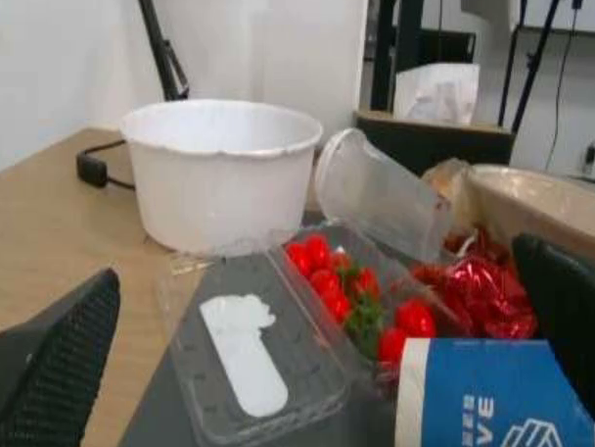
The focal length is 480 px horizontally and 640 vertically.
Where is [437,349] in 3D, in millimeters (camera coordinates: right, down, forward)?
(78, 53, 270)

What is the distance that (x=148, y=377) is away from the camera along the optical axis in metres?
0.323

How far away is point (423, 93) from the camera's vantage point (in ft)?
2.386

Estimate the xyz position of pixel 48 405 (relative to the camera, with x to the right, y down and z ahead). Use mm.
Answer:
(-44, 24, 82)

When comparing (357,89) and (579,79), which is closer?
(357,89)

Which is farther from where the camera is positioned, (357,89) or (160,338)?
(357,89)

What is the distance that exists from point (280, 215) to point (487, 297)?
0.201 m

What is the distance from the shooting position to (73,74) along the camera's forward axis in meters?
0.825

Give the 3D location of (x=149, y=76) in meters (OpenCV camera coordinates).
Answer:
(-0.256, -0.189, 0.818)

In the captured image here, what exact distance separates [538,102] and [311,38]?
2473 millimetres

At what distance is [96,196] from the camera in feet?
1.932

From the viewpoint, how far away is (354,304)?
0.397 metres

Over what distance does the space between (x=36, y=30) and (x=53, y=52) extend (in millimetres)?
38

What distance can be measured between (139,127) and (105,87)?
340 mm

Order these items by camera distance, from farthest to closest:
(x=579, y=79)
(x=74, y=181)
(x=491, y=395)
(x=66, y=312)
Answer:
(x=579, y=79) → (x=74, y=181) → (x=491, y=395) → (x=66, y=312)

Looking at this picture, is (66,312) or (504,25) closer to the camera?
(66,312)

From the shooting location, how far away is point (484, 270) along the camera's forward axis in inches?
14.82

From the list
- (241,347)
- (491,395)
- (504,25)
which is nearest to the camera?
(491,395)

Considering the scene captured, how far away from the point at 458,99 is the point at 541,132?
7.948 feet

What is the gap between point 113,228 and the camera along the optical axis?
513 millimetres

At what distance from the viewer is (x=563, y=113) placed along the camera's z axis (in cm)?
278.9

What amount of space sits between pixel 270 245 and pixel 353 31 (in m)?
0.375

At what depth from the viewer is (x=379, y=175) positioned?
523 millimetres
